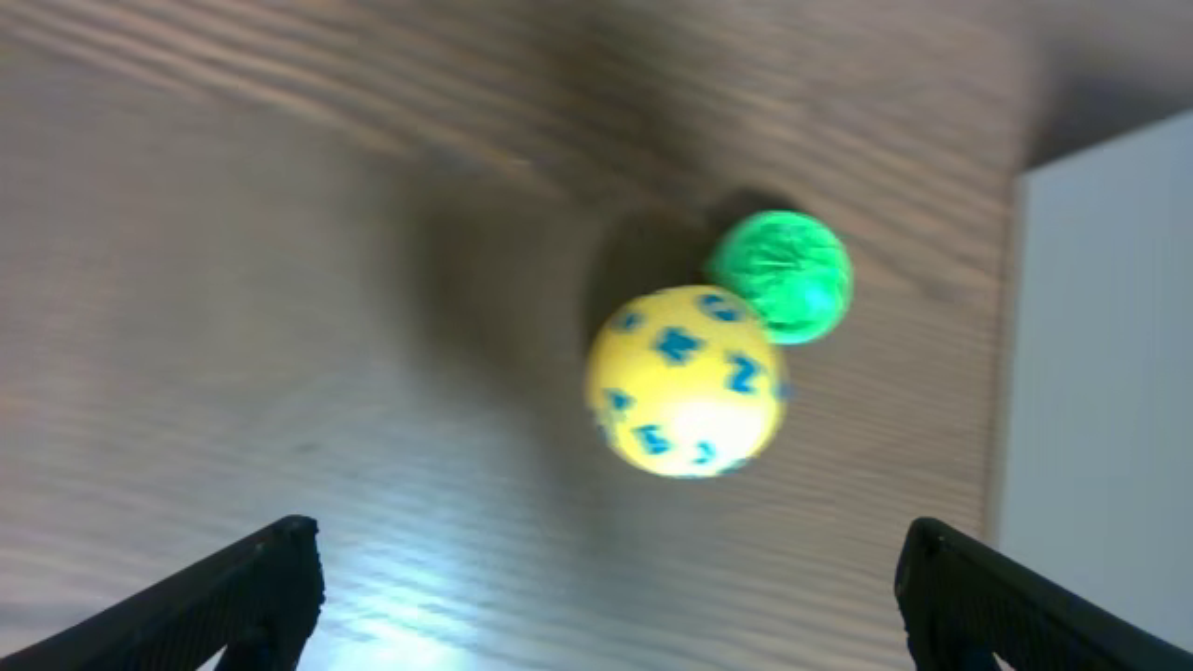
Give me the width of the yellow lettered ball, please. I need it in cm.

6.1 cm

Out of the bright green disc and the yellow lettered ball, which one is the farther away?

The bright green disc

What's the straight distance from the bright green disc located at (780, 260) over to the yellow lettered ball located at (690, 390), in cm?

7.5 cm

